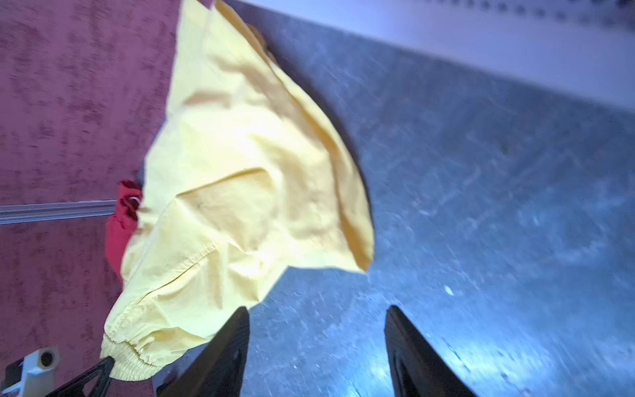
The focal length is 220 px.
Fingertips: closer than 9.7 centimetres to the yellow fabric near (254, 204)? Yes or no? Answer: No
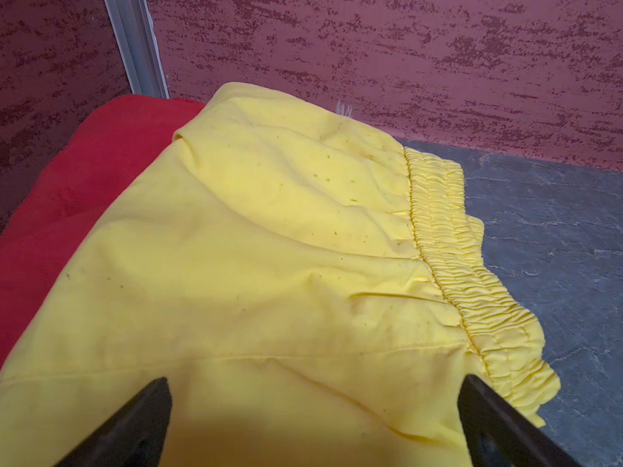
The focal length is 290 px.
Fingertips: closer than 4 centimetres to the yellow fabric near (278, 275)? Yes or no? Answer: No
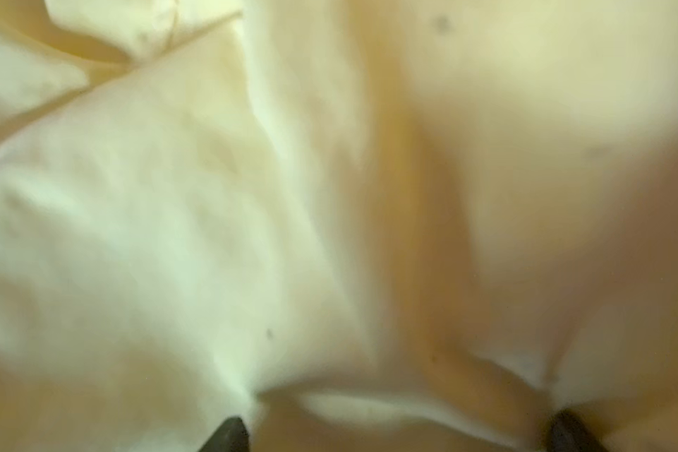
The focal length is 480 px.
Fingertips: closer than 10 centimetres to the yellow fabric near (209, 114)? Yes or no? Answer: Yes
